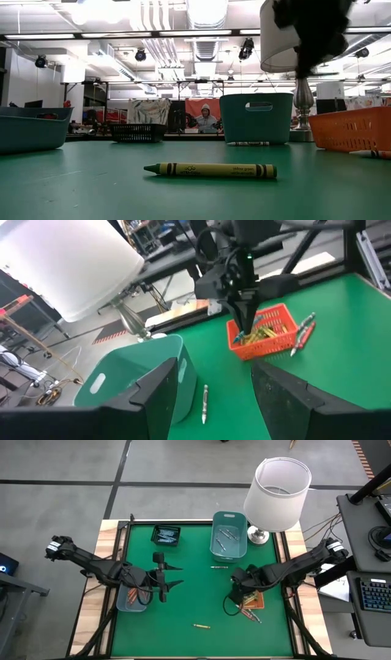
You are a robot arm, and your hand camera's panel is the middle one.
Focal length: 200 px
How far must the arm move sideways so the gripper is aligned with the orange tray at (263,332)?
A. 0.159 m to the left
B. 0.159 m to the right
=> B.
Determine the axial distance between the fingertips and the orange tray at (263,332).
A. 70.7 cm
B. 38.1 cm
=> B.
